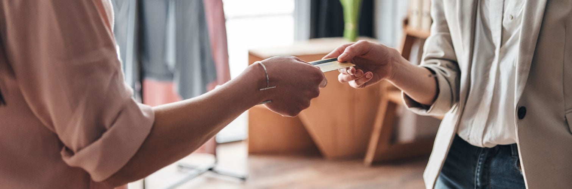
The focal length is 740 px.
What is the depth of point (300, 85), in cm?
99.9
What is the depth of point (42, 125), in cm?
85.9
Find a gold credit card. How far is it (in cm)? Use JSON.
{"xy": [330, 64], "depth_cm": 111.9}
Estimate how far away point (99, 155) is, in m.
0.833
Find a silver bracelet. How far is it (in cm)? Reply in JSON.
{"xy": [266, 82], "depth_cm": 95.3}
